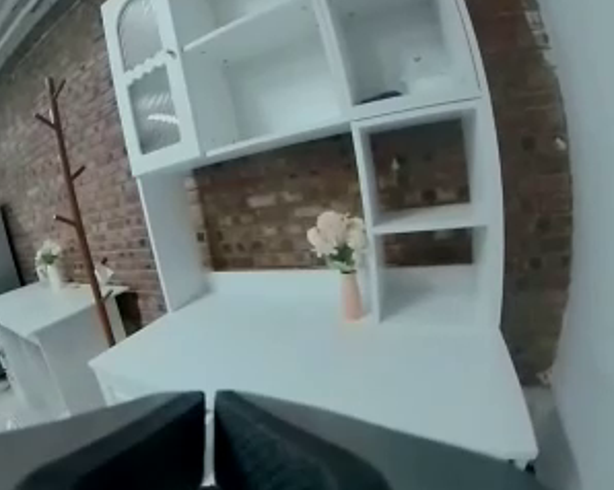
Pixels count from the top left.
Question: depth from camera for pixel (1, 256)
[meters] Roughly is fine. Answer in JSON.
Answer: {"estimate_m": 1.77}

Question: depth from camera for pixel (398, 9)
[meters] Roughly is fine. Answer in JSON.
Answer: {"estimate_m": 0.77}

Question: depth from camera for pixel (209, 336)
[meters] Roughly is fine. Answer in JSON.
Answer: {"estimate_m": 0.84}

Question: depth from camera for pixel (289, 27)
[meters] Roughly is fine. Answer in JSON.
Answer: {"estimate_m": 0.78}

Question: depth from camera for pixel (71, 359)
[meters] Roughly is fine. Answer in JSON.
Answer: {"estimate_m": 1.10}

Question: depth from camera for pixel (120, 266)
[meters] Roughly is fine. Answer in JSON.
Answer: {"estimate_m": 1.48}

